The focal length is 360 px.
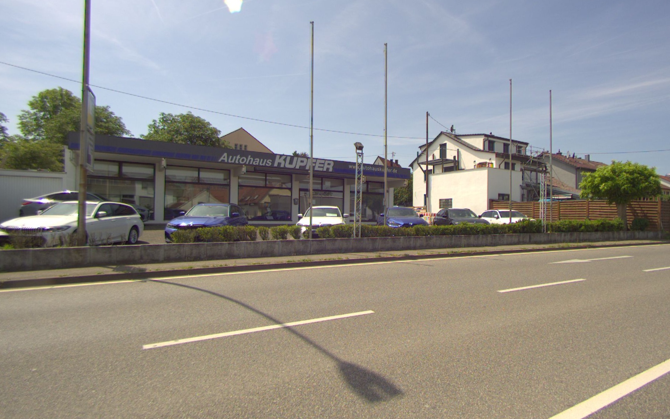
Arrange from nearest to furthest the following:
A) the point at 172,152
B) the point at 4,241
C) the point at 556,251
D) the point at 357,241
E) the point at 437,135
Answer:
the point at 4,241, the point at 357,241, the point at 556,251, the point at 172,152, the point at 437,135

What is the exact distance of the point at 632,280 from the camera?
304 inches

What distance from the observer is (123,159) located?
18.9m

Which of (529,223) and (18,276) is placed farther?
(529,223)

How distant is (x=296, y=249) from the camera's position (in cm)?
1075

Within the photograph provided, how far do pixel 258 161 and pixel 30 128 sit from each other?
4570cm

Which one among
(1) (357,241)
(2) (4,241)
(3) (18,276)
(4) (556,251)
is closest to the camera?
(3) (18,276)

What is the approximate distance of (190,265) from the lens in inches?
316

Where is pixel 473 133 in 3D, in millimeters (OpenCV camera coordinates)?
(14817, -7802, 38445)

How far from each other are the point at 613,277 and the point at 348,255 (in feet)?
20.4

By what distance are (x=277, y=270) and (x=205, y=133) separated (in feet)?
130

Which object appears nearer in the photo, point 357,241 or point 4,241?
point 4,241

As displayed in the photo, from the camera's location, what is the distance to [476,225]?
14690 millimetres

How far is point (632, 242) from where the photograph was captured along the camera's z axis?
16.8 m

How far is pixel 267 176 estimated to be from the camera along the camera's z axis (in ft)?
76.4

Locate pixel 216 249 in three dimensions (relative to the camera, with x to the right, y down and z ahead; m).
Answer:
(-3.15, 1.02, 9.66)

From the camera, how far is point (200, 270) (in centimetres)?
806

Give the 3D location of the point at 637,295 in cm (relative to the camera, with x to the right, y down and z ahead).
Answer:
(541, 148, 642)

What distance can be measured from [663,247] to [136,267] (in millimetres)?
19046

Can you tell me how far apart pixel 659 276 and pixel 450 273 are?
4862 millimetres

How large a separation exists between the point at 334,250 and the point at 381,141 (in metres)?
4.32

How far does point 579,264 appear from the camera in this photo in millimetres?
9972

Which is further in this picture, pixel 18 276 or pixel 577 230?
pixel 577 230
